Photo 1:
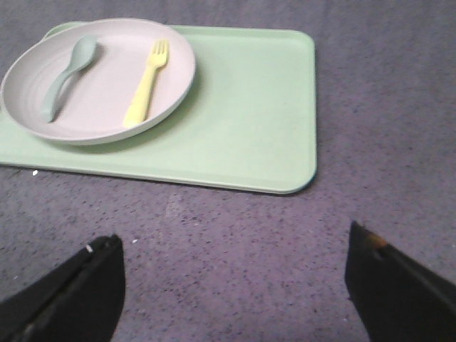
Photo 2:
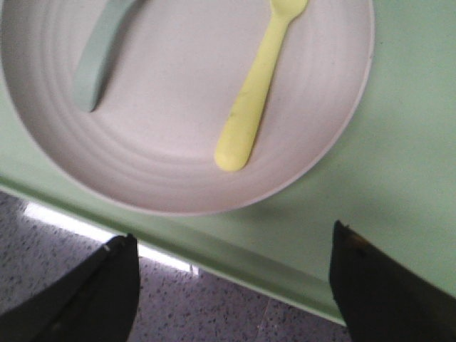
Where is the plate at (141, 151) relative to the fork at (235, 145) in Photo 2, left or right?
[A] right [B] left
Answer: B
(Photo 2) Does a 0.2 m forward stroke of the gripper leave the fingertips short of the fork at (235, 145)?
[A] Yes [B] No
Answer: B
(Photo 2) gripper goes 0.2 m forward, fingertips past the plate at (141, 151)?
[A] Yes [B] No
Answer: A
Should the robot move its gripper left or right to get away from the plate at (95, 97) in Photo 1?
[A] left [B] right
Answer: B
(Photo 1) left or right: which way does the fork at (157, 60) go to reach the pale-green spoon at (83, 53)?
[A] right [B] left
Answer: B
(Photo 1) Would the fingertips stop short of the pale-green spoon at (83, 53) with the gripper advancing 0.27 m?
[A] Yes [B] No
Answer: A
